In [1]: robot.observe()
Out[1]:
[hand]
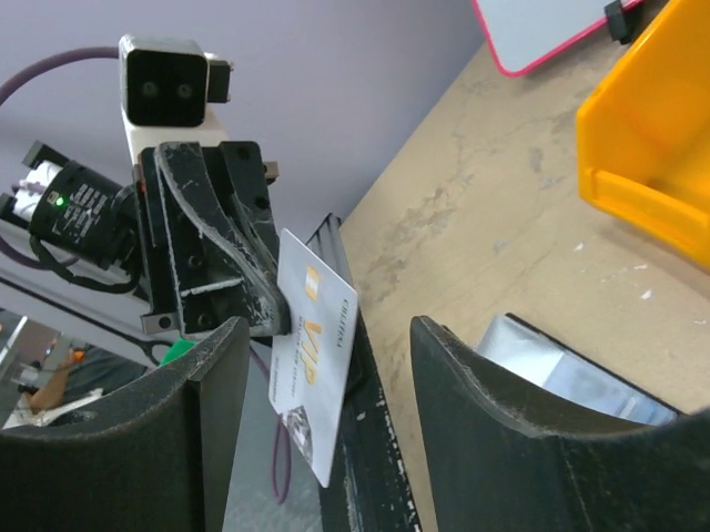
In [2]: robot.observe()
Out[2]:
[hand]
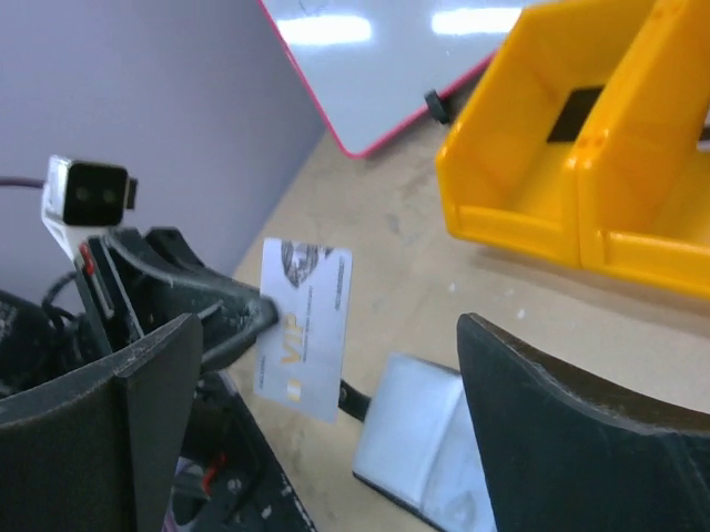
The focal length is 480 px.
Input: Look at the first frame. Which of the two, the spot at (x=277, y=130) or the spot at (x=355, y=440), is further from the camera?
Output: I think the spot at (x=277, y=130).
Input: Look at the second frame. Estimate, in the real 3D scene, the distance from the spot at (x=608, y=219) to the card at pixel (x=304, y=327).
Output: It's about 18.1cm.
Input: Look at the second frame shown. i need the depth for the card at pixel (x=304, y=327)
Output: Close to 23.6cm.
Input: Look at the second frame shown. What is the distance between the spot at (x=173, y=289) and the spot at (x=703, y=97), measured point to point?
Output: Roughly 33.2cm in a straight line.
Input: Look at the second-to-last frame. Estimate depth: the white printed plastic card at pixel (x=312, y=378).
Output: 17.3cm or so.
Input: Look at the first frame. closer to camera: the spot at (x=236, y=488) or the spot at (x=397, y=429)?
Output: The spot at (x=397, y=429) sits closer.
